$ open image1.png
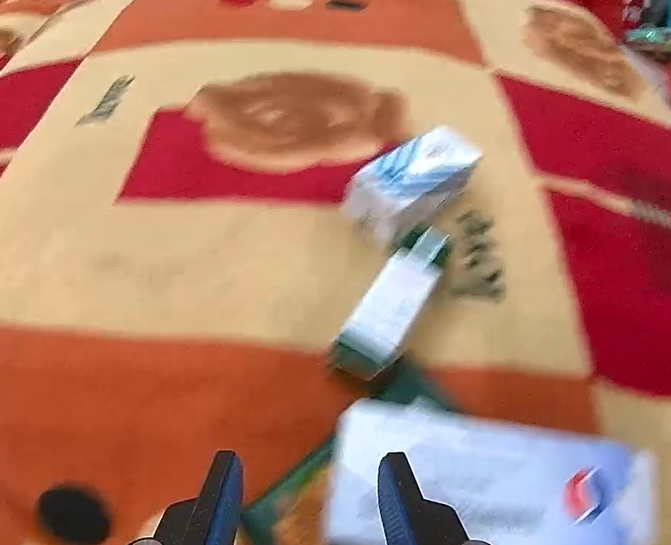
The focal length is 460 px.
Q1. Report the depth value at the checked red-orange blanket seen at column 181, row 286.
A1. About 20.2 centimeters.

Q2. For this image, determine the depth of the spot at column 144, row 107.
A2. About 27.8 centimeters.

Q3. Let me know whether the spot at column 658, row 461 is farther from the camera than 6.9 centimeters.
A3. Yes.

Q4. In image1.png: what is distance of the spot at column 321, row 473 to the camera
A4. About 14.8 centimeters.

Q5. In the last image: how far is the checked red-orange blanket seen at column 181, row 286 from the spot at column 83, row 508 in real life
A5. About 10.7 centimeters.

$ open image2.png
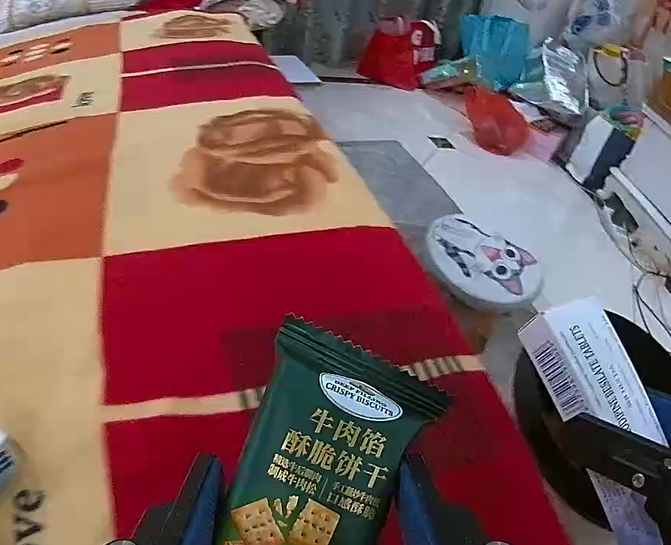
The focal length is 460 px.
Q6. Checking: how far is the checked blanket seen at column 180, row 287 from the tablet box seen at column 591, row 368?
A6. About 24.2 centimeters.

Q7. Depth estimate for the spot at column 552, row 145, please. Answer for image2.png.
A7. About 176.2 centimeters.

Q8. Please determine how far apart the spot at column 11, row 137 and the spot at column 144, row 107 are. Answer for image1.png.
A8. About 10.6 centimeters.

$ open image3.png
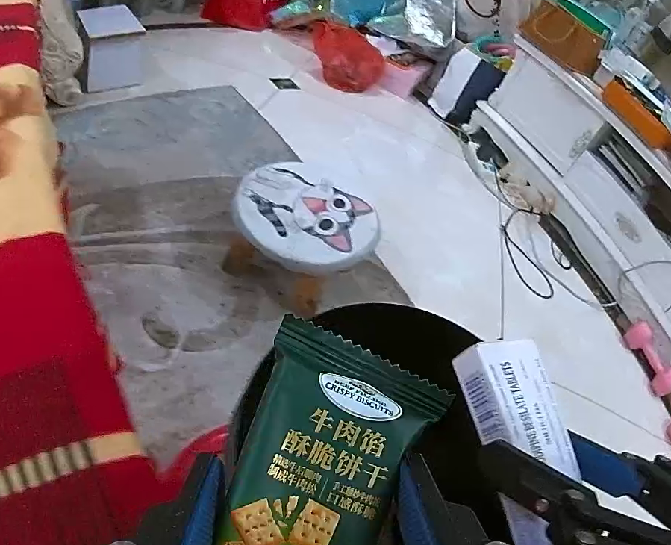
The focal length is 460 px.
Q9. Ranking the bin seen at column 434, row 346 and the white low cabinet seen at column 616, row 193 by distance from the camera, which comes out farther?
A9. The white low cabinet.

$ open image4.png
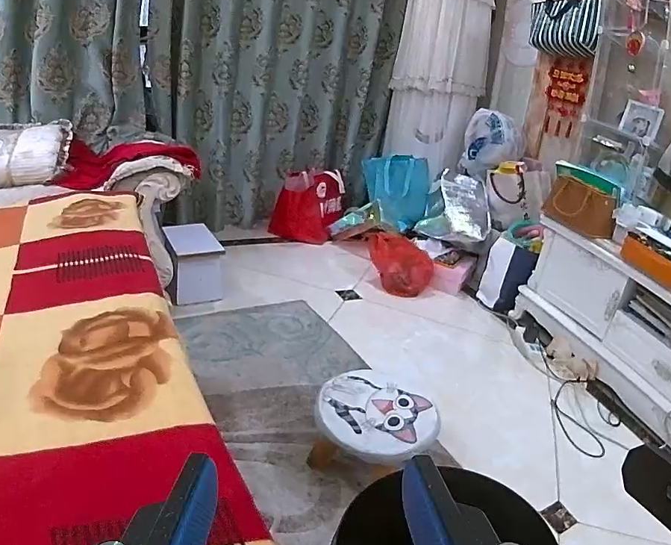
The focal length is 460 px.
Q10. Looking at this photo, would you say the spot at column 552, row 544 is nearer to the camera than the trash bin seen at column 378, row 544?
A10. Yes.

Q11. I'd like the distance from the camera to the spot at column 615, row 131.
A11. About 156.8 centimeters.

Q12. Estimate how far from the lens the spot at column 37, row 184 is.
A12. About 131.6 centimeters.

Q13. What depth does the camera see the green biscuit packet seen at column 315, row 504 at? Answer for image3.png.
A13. About 9.6 centimeters.

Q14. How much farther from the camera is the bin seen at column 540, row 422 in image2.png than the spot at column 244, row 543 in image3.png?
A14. 18.9 centimeters.

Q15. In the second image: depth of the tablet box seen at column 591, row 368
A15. About 15.6 centimeters.

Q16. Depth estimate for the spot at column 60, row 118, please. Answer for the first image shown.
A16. About 27.5 centimeters.

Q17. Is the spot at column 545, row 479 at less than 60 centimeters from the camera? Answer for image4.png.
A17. No.

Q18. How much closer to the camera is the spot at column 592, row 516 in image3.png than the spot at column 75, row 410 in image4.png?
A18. 24.4 centimeters.

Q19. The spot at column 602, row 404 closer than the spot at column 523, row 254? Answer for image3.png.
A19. Yes.

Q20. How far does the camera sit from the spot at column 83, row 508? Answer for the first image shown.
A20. About 14.2 centimeters.

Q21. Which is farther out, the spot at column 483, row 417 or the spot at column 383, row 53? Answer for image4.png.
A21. The spot at column 383, row 53.

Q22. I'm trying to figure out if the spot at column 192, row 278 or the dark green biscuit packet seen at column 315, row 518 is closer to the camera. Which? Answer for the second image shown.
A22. The dark green biscuit packet seen at column 315, row 518.

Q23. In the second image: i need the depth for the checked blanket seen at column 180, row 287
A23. About 29.0 centimeters.

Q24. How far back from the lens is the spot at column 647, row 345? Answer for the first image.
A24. About 20.3 centimeters.

